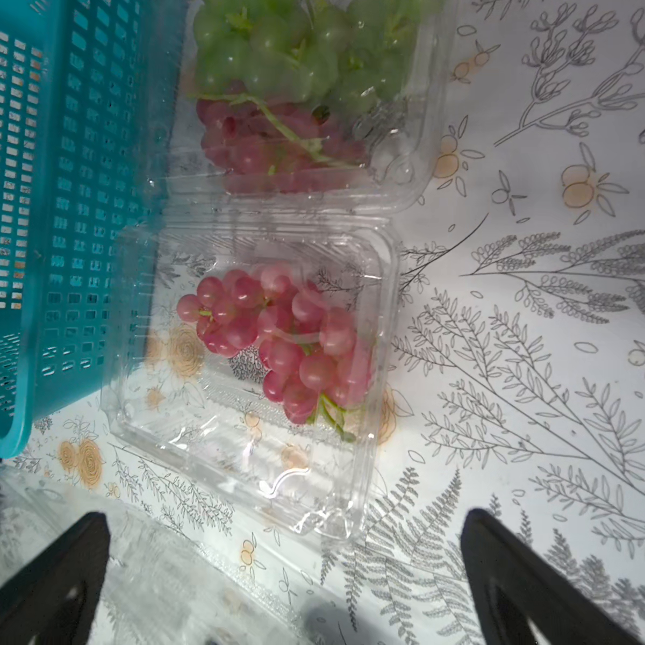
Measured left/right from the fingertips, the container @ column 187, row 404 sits 0.07 metres to the left.
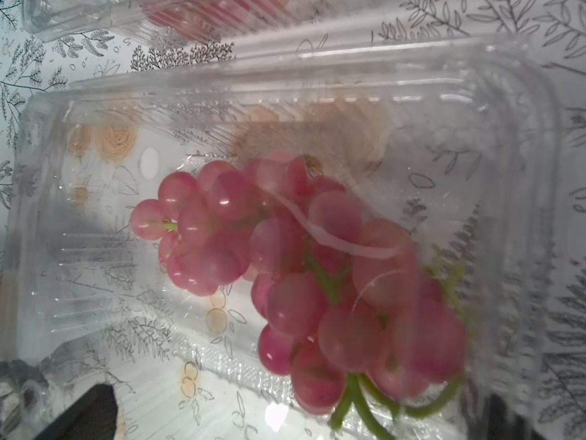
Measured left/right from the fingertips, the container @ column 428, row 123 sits 0.05 metres to the right.
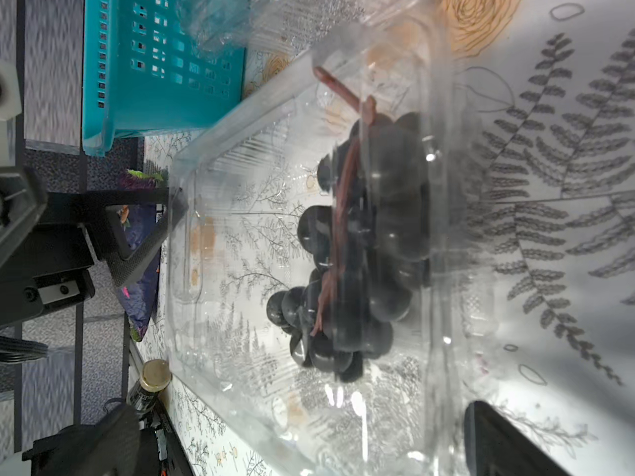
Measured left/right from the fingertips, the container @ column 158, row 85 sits 0.10 metres to the left.
